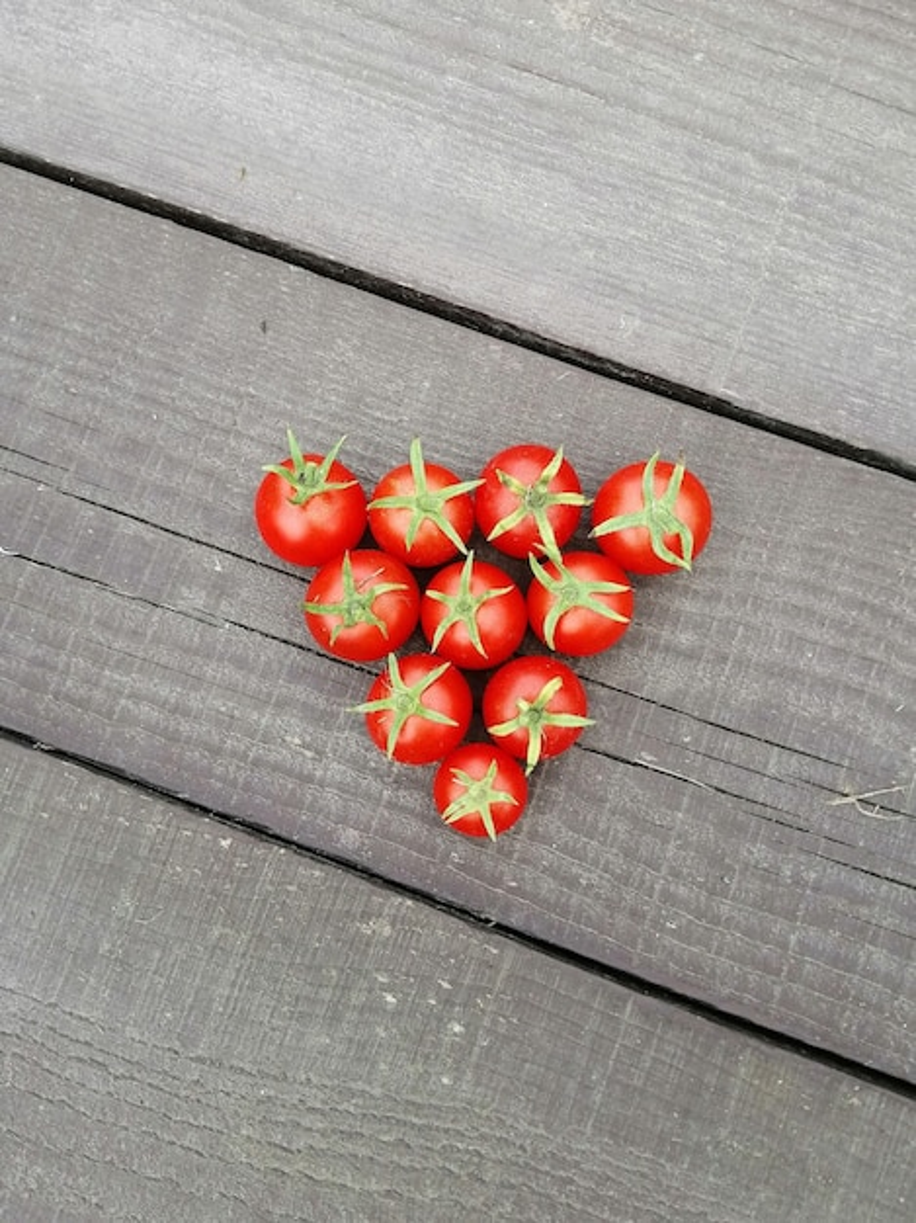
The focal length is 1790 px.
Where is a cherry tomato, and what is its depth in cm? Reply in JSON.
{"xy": [309, 506], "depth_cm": 44.8}
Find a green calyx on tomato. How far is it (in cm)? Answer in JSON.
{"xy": [426, 503], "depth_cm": 43.9}
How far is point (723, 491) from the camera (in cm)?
48.2
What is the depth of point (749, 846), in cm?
47.2
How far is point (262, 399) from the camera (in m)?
0.487
